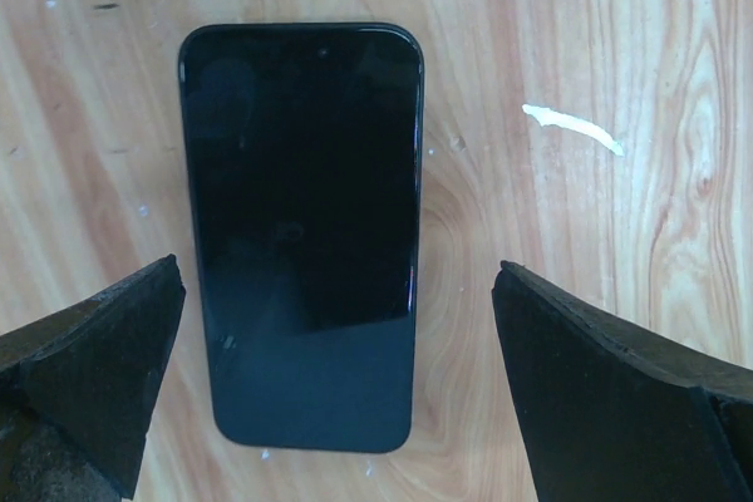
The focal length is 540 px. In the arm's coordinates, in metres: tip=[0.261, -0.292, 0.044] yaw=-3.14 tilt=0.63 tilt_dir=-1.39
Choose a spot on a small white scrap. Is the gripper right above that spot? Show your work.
Small white scrap: at (549, 118)
Where the gripper would land: (347, 241)
Gap right in the picture ≈ 0.060 m
Gap up in the picture ≈ 0.040 m
Picture right, in the arm's axes = (cos(yaw), sin(yaw)) = (cos(-3.14), sin(-3.14)) = (-1.000, -0.002)
Picture up, in the arm's axes = (-sin(yaw), cos(yaw)) = (0.002, -1.000)
Move = gap right · picture right + gap up · picture up = 0.060 · (-1.000, -0.002) + 0.040 · (0.002, -1.000) = (-0.060, -0.040) m
New position = tip + move = (0.261, -0.292) + (-0.060, -0.040) = (0.201, -0.332) m
Length of the move = √((-0.060)² + (-0.040)²) = 0.072 m
Lined up (within 0.02 m)? 0.072 ≥ 0.02, so no
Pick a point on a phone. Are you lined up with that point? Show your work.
Phone: at (300, 93)
Where the gripper would land: (347, 241)
Gap right in the picture ≈ -0.014 m
Gap up in the picture ≈ 0.046 m
Picture right, in the arm's axes = (cos(yaw), sin(yaw)) = (cos(-3.14), sin(-3.14)) = (-1.000, -0.002)
Picture up, in the arm's axes = (-sin(yaw), cos(yaw)) = (0.002, -1.000)
Move = gap right · picture right + gap up · picture up = -0.014 · (-1.000, -0.002) + 0.046 · (0.002, -1.000) = (0.014, -0.046) m
New position = tip + move = (0.261, -0.292) + (0.014, -0.046) = (0.275, -0.338) m
Length of the move = √(0.014² + (-0.046)²) = 0.048 m
Lined up (within 0.02 m)? 0.048 ≥ 0.02, so no
